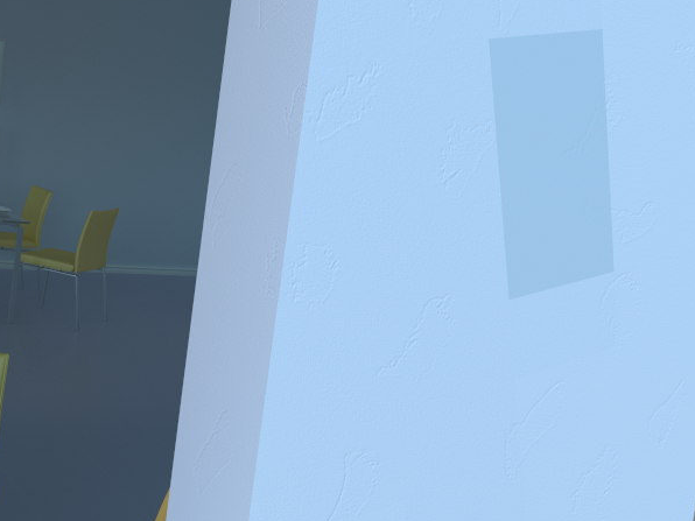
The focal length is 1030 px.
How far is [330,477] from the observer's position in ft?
3.95

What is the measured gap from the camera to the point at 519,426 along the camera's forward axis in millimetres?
1360

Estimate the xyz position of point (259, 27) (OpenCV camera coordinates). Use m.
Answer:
(-0.10, -0.27, 1.18)

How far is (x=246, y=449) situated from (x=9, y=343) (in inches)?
177

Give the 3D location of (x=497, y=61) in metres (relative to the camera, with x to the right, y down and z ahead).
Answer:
(0.18, -0.23, 1.23)

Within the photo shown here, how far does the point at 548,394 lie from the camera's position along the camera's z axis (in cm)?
138

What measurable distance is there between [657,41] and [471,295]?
422 mm

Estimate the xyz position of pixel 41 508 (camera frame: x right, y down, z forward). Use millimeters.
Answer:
(-1005, 817, 3366)

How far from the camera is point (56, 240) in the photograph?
297 inches

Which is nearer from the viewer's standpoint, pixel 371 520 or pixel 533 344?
pixel 371 520

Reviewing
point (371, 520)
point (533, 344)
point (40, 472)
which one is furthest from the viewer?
point (40, 472)

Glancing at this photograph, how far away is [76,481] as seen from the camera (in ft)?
11.9

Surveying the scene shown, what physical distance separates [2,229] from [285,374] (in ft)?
21.7

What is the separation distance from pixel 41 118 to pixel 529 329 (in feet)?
21.5

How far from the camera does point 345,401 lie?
120 cm

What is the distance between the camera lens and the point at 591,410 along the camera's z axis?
4.69 feet

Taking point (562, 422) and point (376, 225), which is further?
point (562, 422)

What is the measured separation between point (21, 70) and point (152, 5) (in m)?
1.12

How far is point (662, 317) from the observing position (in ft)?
4.84

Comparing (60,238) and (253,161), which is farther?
(60,238)

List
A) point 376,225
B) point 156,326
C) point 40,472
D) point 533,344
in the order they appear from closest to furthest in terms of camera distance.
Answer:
point 376,225 → point 533,344 → point 40,472 → point 156,326

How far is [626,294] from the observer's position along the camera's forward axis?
1.43 metres

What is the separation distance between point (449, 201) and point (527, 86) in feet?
0.57
